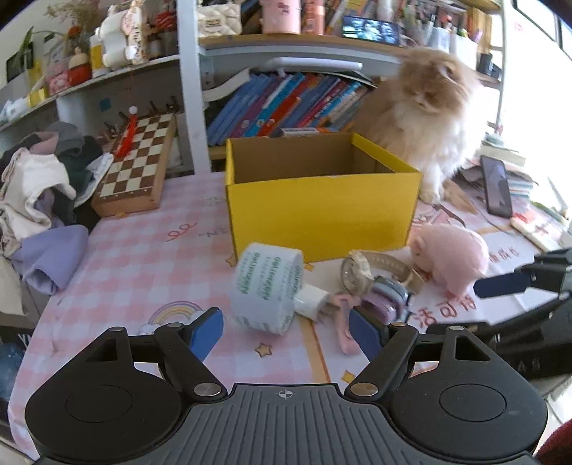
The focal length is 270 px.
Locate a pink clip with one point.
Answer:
(343, 322)

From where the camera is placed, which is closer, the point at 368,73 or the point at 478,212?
the point at 478,212

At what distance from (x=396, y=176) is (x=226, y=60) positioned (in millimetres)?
701

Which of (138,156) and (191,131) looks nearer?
(138,156)

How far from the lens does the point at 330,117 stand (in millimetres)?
652

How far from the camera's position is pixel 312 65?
478 millimetres

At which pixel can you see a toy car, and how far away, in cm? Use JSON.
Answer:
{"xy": [388, 295], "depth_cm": 21.8}

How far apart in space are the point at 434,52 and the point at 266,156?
0.343 m

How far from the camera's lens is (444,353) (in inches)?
2.76

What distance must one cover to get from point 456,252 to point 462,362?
24.7cm

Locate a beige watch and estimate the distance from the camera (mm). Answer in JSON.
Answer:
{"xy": [379, 264], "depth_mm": 327}

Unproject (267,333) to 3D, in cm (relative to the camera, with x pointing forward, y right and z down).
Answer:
(25.6, -1.9, 8.6)

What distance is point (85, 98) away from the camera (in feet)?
1.844

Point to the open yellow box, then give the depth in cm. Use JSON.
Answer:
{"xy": [322, 204], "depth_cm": 28.9}

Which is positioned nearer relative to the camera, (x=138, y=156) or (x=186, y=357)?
(x=186, y=357)

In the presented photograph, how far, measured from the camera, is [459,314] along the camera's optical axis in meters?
0.261

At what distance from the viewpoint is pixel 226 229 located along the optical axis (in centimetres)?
40.7

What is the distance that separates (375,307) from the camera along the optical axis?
0.714ft

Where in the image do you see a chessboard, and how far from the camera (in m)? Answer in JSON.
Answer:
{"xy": [138, 166], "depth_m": 0.464}

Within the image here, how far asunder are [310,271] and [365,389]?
270 millimetres

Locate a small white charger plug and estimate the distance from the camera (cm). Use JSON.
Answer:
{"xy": [311, 302], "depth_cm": 25.7}

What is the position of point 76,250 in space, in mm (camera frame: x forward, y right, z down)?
(319, -326, 6)

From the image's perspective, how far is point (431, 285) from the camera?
0.302 metres
